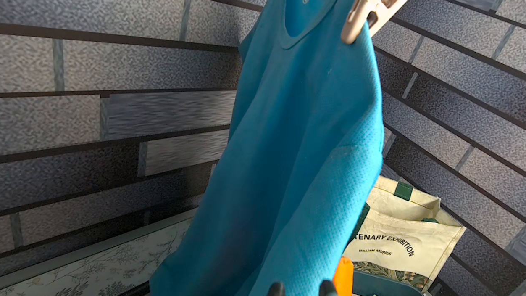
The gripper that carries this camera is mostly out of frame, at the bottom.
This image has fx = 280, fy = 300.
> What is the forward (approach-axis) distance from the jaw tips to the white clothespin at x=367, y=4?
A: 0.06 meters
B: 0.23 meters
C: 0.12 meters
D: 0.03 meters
C
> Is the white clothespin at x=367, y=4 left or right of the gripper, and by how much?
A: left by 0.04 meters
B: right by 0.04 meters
B
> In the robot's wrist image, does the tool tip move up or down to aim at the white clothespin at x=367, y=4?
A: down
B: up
B
